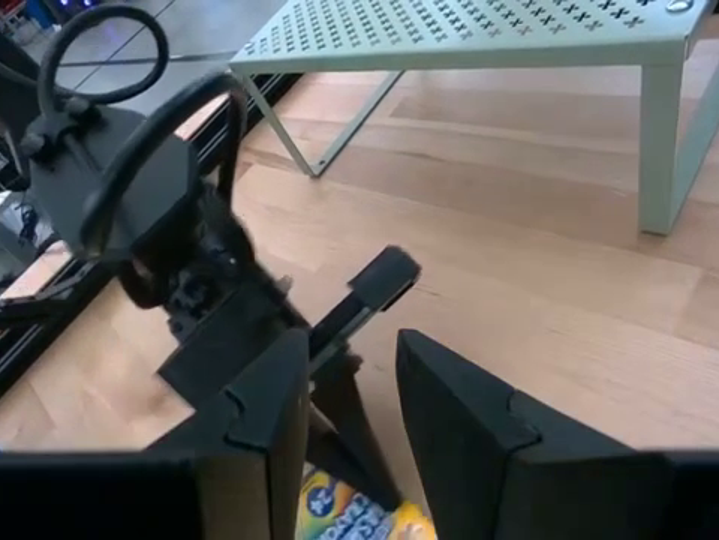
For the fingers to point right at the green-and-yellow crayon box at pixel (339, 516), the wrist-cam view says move down.
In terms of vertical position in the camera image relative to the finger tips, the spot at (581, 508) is further down.
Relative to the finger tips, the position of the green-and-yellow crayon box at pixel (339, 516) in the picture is lower.
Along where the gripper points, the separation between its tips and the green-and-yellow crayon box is 0.111 meters.
